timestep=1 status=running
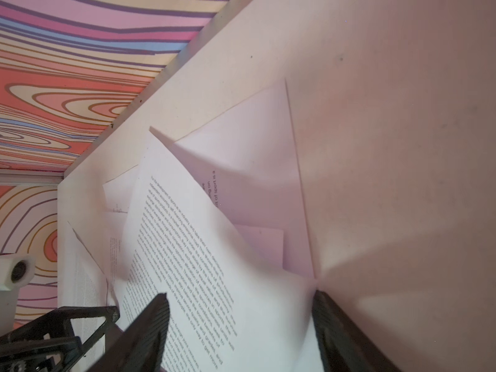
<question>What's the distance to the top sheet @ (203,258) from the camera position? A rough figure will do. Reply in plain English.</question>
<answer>From the lens, the top sheet @ (203,258) is about 150mm away.</answer>
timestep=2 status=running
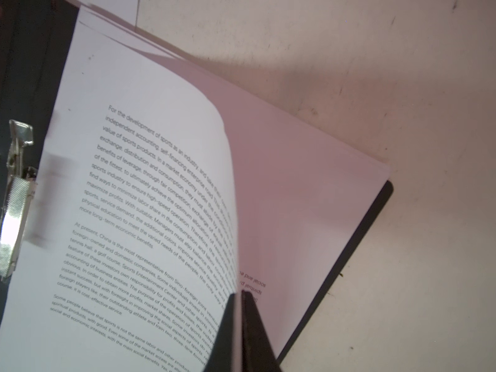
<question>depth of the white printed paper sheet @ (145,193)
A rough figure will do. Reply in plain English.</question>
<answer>The z-distance from the camera to the white printed paper sheet @ (145,193) is 142mm.</answer>
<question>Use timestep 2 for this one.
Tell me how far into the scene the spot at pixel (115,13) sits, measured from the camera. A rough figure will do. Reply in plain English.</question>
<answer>Along the camera's viewing axis, the spot at pixel (115,13) is 123mm out.</answer>
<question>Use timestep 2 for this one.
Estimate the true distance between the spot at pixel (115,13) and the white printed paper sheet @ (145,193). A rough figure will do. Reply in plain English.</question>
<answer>The estimated distance from the white printed paper sheet @ (145,193) to the spot at pixel (115,13) is 106mm.</answer>
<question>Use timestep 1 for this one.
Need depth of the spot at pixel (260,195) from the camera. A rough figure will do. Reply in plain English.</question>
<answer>The distance from the camera to the spot at pixel (260,195) is 120mm.</answer>
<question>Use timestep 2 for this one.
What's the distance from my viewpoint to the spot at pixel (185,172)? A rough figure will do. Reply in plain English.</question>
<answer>The spot at pixel (185,172) lies at roughly 138mm from the camera.</answer>
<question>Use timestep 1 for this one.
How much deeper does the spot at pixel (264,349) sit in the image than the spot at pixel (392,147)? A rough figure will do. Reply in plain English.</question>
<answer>The spot at pixel (264,349) is more remote from the camera than the spot at pixel (392,147) by 34mm.</answer>
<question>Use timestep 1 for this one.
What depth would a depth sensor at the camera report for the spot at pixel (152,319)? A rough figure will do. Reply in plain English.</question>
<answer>Measured from the camera, the spot at pixel (152,319) is 75mm away.</answer>
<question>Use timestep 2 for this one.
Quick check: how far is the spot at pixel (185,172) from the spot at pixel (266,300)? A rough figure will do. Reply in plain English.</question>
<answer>The spot at pixel (266,300) lies at a distance from the spot at pixel (185,172) of about 105mm.</answer>
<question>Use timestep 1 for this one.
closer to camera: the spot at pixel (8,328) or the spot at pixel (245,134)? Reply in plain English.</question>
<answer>Checking the spot at pixel (8,328) against the spot at pixel (245,134), the one with less depth is the spot at pixel (245,134).</answer>
